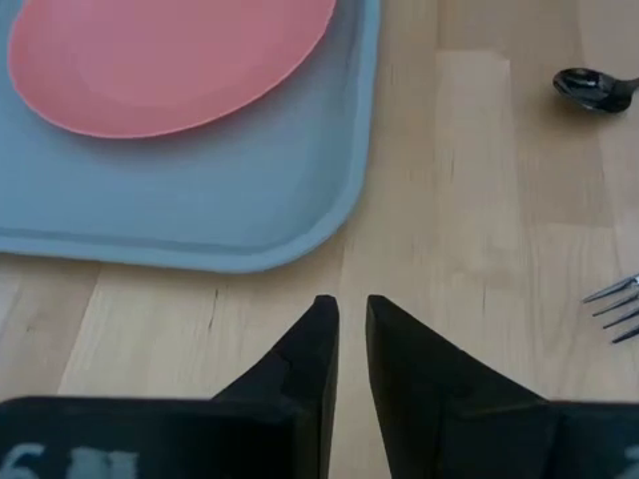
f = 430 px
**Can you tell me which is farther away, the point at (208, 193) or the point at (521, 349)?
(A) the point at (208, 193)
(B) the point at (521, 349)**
(A)

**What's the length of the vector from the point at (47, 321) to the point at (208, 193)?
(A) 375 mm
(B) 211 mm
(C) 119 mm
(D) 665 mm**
(C)

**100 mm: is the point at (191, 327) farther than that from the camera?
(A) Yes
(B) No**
(A)

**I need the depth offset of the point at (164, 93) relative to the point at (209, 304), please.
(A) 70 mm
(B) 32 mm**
(A)

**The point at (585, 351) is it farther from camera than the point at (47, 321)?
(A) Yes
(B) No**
(B)

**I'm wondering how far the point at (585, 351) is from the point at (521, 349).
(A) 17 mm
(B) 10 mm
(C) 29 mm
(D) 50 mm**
(C)

